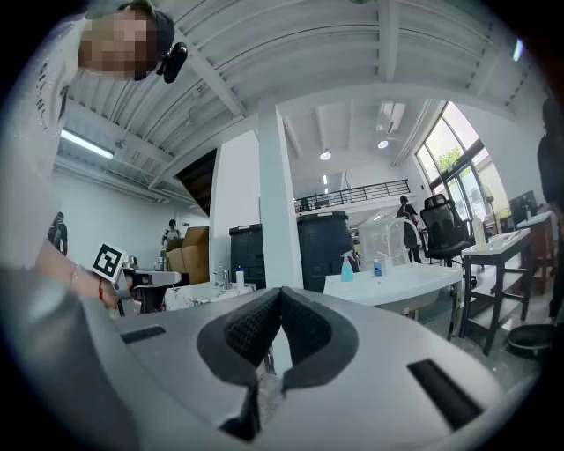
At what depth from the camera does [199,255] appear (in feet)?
4.628

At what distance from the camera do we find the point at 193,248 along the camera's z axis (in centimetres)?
135.6

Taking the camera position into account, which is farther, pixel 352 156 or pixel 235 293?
pixel 352 156

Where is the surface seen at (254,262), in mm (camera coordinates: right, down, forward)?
(-272, 387, 1284)

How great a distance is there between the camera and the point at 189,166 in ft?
7.019

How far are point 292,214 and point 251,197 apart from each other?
1562mm

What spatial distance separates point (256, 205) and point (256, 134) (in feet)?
6.233

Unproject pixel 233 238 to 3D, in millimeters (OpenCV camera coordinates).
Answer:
(-532, 164, 1410)

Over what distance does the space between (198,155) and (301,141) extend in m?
4.862

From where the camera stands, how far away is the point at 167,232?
2.988m

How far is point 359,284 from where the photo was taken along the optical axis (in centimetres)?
67.2

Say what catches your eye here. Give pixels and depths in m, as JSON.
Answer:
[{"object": "spray bottle", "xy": [346, 266], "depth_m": 0.808}]

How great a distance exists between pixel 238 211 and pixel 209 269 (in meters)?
0.917

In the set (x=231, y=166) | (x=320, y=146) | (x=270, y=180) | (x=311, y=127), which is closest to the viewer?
(x=270, y=180)

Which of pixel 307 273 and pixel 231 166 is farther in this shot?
pixel 231 166

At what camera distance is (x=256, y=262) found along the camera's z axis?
1.274m

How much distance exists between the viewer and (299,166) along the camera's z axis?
6534mm

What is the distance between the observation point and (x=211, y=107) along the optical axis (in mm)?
1338
